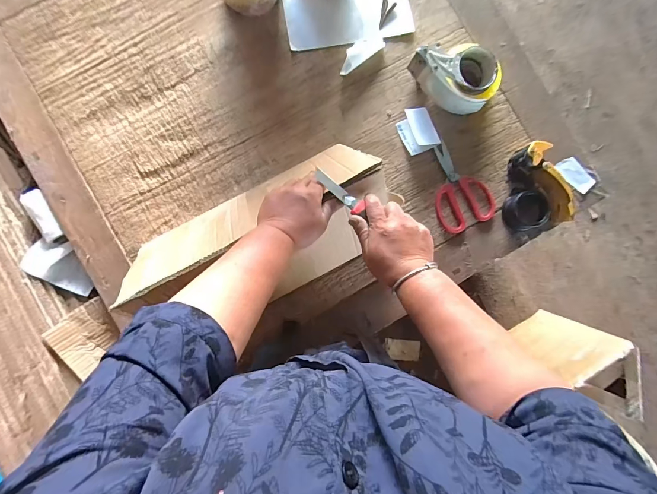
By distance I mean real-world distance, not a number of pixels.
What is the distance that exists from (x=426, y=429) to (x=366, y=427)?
0.040 metres

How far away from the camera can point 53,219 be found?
64.9 cm

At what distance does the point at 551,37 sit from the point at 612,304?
109.8cm

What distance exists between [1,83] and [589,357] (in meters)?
1.525

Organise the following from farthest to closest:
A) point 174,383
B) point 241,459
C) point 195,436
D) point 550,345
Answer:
point 550,345, point 174,383, point 195,436, point 241,459

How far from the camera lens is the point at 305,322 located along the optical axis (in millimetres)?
656

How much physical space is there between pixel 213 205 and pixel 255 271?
35.0 cm

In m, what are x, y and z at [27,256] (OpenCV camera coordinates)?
(-0.581, 0.019, 0.643)

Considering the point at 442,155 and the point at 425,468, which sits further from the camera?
the point at 442,155

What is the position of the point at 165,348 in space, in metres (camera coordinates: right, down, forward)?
(-0.135, 0.084, 0.274)

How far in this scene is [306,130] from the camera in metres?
0.668

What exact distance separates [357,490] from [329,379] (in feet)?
0.235

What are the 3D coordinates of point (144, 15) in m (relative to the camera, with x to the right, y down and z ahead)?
(-0.362, -0.454, 0.654)

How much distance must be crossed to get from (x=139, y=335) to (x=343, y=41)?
2.127ft

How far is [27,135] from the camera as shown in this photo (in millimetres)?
646

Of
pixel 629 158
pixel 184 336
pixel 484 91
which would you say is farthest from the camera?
pixel 629 158

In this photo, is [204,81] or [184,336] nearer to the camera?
[184,336]

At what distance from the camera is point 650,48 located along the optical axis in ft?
4.080

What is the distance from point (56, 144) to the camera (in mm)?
650

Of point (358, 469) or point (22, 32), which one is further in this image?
point (22, 32)

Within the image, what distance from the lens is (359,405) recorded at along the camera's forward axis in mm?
231

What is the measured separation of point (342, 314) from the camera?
66.8 centimetres

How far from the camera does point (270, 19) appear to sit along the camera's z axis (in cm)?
66.0
